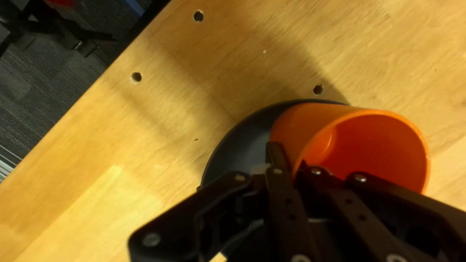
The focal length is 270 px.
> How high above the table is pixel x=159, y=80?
It's 0 mm up.
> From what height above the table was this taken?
It's 258 mm up.
